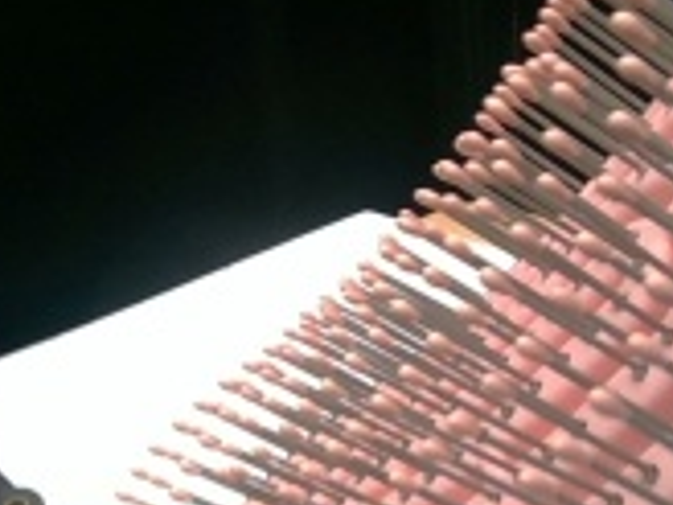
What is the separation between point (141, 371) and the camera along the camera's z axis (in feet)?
1.534

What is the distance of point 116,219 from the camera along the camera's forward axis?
1240mm

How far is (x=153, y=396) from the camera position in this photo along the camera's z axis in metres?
0.442

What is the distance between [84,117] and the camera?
1.165 metres

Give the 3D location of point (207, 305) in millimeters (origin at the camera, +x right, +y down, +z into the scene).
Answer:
(-79, 33, 536)

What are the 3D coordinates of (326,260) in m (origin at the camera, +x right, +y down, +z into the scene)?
(-0.007, 0.006, 0.579)

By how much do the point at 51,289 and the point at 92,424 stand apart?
2.692 feet

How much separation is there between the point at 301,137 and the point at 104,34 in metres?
0.373

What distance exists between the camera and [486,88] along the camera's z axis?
4.859 ft

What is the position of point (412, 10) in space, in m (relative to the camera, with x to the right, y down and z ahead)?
(0.121, -0.392, 1.487)

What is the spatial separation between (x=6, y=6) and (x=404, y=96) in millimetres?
687

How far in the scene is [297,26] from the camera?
136.8cm

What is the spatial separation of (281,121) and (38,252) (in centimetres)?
42.8

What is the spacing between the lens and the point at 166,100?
4.094 feet

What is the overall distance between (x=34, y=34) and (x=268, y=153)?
41.7 cm

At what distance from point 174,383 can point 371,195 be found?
3.604ft

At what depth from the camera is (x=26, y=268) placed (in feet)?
3.814

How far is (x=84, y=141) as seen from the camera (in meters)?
1.174
